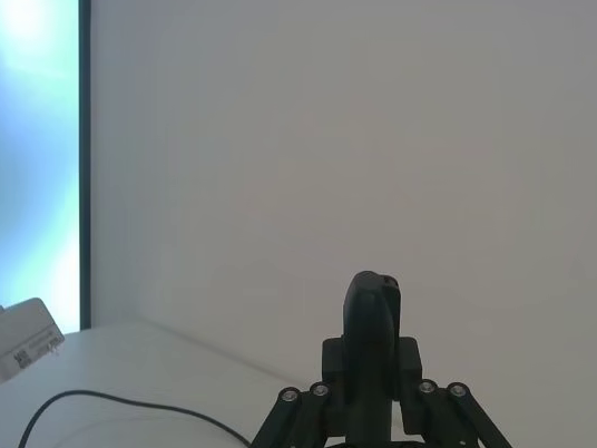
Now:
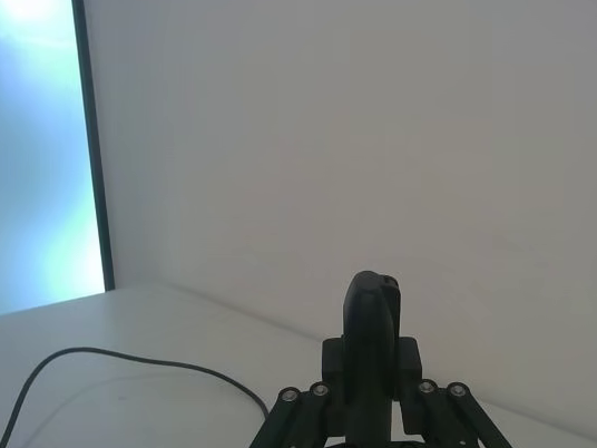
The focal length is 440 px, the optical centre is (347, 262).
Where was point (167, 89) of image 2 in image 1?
[167, 144]
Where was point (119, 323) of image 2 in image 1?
[104, 364]
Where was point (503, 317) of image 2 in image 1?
[471, 372]
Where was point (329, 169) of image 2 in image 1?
[319, 232]
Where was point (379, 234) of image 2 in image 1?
hidden
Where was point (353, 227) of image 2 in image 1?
[339, 285]
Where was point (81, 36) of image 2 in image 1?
[84, 85]
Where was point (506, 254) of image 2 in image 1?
[474, 318]
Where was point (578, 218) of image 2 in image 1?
[534, 292]
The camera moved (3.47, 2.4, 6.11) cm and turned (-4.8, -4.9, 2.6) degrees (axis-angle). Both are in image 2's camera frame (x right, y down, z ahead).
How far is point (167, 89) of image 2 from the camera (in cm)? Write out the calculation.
Match in image 1: (167, 144)
Lens distortion: small
Without the rotation = (167, 144) rotated by (4.8, 4.9, -2.6) degrees = (200, 115)
Parallax in x = 200 − 167 = 33 px
Pixels from centre = 200 − 347 = -147 px
Depth = (focal length × move right − pixels from centre × move ahead) ÷ parallax = (440 × 3.47 − (-147) × 6.11) ÷ 33 = (1526.8 − (-898.17)) ÷ 33 = 2424.97 ÷ 33 = 73.5 cm
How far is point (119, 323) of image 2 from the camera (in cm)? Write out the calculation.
Match in image 1: (104, 364)
Lens distortion: small
Without the rotation = (104, 364) rotated by (4.8, 4.9, -2.6) degrees = (158, 332)
Parallax in x = 158 − 119 = 39 px
Pixels from centre = 158 − 347 = -189 px
Depth = (focal length × move right − pixels from centre × move ahead) ÷ parallax = (440 × 3.47 − (-189) × 6.11) ÷ 39 = (1526.8 − (-1154.79)) ÷ 39 = 2681.59 ÷ 39 = 68.8 cm
